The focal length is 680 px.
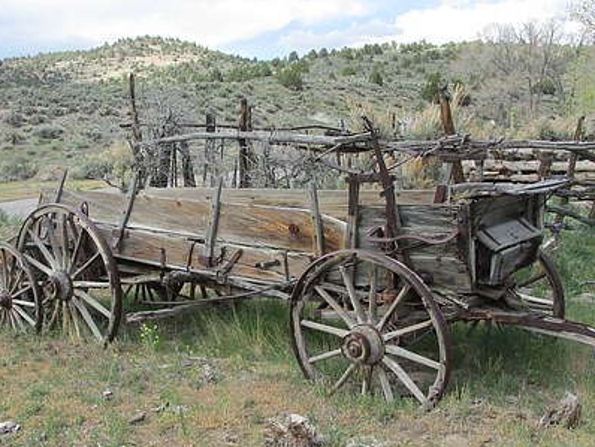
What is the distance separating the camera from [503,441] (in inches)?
168

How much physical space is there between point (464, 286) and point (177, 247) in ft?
8.55

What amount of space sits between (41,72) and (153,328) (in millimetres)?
58226

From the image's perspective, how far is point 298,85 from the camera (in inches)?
1638

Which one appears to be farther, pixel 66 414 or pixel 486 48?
pixel 486 48

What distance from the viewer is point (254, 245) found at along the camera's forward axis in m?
5.67

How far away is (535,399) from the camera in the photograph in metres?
4.94

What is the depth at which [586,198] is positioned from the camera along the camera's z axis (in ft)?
34.9

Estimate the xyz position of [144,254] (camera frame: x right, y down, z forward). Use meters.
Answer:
(-1.43, 0.29, 6.31)

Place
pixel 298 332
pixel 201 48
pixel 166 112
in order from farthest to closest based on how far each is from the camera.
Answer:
pixel 201 48 > pixel 166 112 > pixel 298 332

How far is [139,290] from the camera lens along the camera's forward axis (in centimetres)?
850

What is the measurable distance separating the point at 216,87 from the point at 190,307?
33456 mm

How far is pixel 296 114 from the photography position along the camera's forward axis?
3204 centimetres

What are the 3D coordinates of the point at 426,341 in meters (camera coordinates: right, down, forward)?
(1.15, 1.05, 6.08)

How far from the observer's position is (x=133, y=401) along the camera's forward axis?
529 centimetres

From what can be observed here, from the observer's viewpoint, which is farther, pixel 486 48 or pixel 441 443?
pixel 486 48

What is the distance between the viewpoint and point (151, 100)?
14364 millimetres

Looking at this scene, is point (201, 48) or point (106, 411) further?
point (201, 48)

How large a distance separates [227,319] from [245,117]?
2.50 meters

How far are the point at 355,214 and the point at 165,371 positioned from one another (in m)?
2.23

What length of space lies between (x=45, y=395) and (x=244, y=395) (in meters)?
1.67

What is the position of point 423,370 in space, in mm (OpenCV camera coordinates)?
(1021, 1186, 5522)

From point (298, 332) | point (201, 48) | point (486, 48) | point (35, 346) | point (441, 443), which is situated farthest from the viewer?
point (201, 48)
